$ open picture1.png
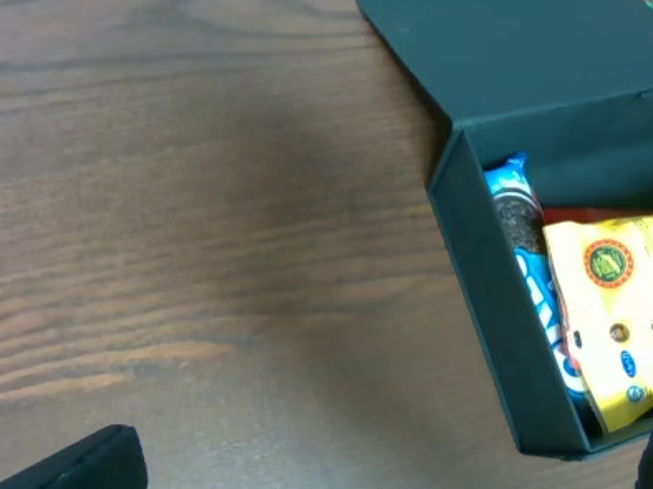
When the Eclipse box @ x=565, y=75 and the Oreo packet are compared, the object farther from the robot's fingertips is the Eclipse box.
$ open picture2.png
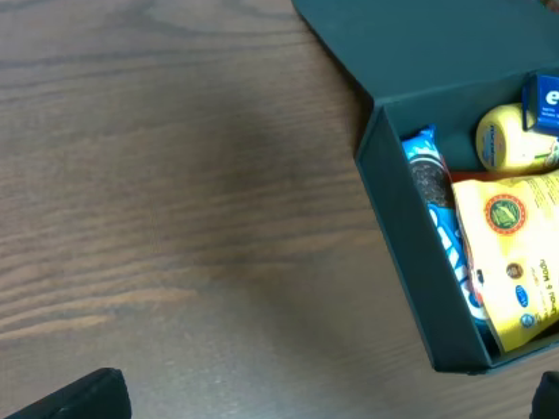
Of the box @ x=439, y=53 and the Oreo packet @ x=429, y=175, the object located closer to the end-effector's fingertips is the Oreo packet.
